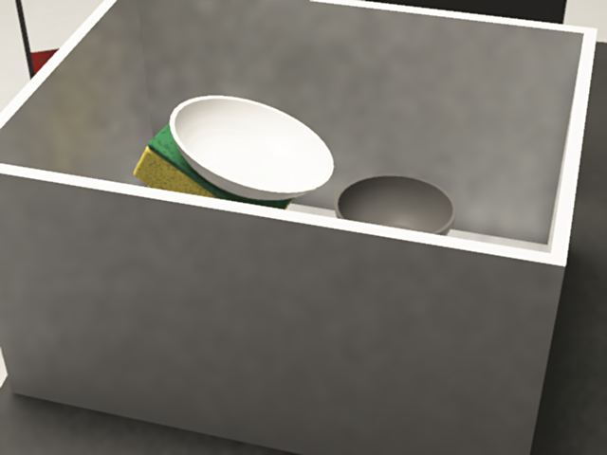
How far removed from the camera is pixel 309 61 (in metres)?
0.932

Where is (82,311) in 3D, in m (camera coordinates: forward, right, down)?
(0.767, -0.158, 0.060)

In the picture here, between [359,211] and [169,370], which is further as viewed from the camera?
[359,211]

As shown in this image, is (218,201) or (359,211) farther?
(359,211)

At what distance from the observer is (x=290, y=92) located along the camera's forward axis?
0.957 m

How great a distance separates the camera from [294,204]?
3.393 feet

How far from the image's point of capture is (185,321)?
0.744 m

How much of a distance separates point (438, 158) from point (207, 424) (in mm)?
322

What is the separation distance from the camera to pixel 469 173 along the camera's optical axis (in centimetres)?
95.9

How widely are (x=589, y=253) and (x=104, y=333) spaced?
455 millimetres

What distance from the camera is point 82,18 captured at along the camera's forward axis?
2781 mm

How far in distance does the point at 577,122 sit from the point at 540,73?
0.472 ft

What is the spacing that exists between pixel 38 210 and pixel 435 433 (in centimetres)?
31.1

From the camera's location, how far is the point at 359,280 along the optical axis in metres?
0.677

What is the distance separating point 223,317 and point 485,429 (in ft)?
0.636

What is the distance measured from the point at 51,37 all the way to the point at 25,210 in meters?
2.085

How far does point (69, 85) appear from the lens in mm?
841

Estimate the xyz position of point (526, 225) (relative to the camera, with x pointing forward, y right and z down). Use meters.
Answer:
(0.975, 0.203, -0.002)

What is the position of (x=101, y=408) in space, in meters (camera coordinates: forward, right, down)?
(0.830, -0.157, 0.140)

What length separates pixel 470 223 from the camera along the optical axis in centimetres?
99.1

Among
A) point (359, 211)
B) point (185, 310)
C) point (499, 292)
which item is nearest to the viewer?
point (499, 292)

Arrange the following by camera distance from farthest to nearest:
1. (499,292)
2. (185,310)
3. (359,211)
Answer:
(359,211), (185,310), (499,292)
